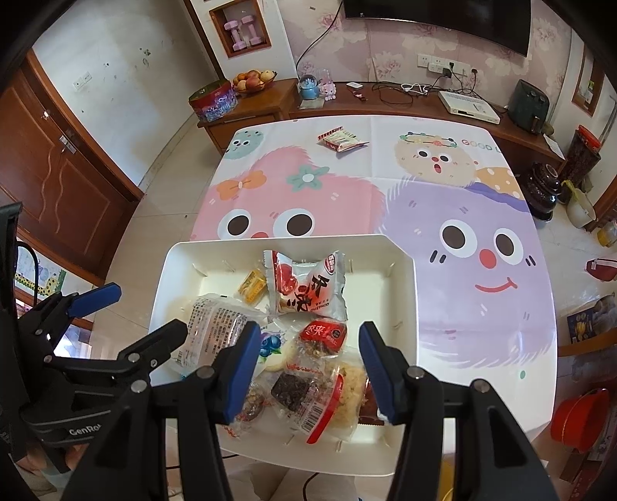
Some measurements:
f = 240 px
<question>Point to a red-and-white packet, then give the depth in metres. It may not be in the frame, in which case answer N/A.</question>
<answer>(309,288), 0.256 metres</answer>
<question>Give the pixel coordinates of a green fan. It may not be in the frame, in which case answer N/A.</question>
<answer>N/A</answer>
<question>Where in the image can you see a small red packet? It may not be in the frame, in which case answer N/A.</question>
<answer>(324,335)</answer>
<question>Depth reading at the white tray near (170,263), in metres? It may not be in the frame, in which case answer N/A.</question>
<answer>Looks like 0.290 metres.</answer>
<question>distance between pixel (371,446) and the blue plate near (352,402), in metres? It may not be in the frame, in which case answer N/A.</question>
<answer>N/A</answer>
